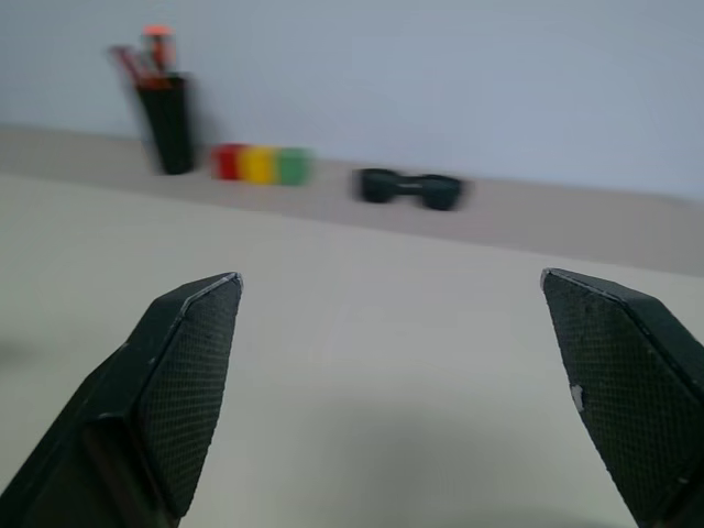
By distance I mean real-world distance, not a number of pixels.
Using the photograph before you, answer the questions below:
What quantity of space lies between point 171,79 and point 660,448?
2.023 ft

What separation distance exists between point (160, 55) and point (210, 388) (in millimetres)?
589

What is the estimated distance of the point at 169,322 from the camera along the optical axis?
68 millimetres

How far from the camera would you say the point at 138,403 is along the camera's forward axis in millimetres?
57

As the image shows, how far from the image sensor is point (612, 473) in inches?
2.89

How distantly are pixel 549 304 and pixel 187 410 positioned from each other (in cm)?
7.9

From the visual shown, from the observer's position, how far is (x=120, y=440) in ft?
0.185

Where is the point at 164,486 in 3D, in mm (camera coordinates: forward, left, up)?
(63, 27, -34)

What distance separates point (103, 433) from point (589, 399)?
0.081 m

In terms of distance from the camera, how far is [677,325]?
67mm

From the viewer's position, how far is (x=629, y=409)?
2.71 inches

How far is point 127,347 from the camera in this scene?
64 mm

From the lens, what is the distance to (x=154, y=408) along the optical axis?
0.060m

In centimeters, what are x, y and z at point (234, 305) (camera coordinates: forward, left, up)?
(10.0, 2.6, -1.0)

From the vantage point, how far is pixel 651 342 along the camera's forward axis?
65mm

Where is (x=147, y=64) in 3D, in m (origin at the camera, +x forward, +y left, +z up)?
(0.547, 0.257, 0.250)

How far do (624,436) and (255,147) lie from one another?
0.572 metres
